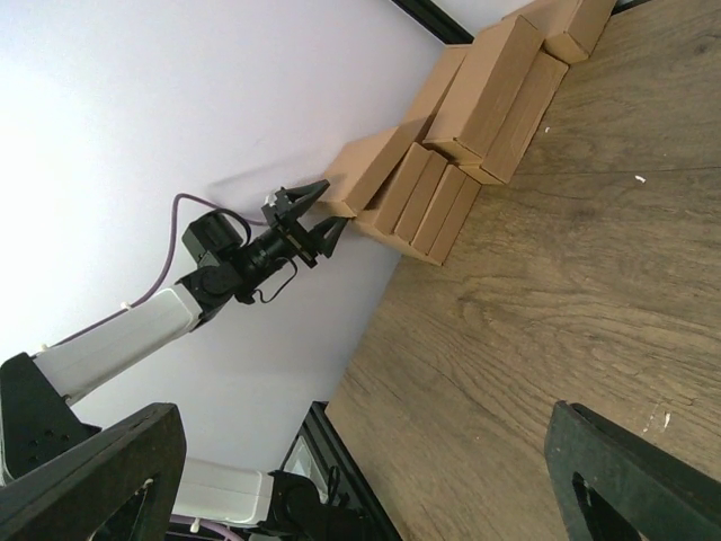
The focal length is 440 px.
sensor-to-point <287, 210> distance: 604 millimeters
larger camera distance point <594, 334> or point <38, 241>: point <38, 241>
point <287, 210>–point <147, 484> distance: 536 millimeters
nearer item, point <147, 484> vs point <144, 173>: point <147, 484>
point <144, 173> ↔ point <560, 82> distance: 622 millimeters
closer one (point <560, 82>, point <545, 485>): point <545, 485>
